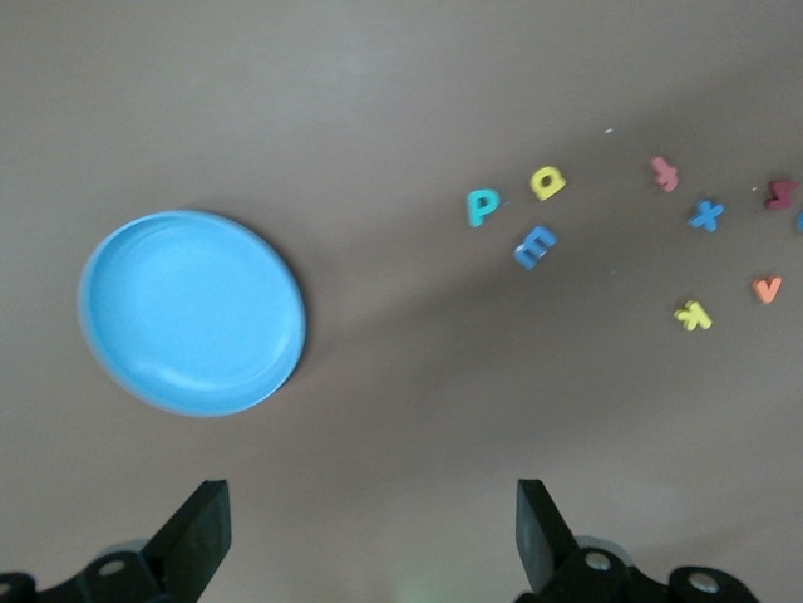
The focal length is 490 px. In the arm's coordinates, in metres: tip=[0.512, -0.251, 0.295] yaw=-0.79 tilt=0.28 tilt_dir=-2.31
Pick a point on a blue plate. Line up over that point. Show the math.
Blue plate: pixel (191, 307)
Going straight down, the gripper lands at: (387, 253)
Offset right in the picture ≈ -0.186 m
Offset up in the picture ≈ -0.043 m
Picture right, in the arm's axes = (cos(yaw), sin(yaw)) = (cos(-0.79), sin(-0.79)) = (0.704, -0.710)
Picture up, in the arm's axes = (-sin(yaw), cos(yaw)) = (0.710, 0.704)
Move = offset right × picture right + offset up × picture up = -0.186 × (0.704, -0.710) + (-0.043) × (0.710, 0.704) = (-0.161, 0.102) m
Goal = tip + move = (0.512, -0.251) + (-0.161, 0.102) = (0.351, -0.149) m
Distance to move = √((-0.161)² + 0.102²) = 0.191 m
Already lined up (within 0.02 m)? 0.191 ≥ 0.02, so no
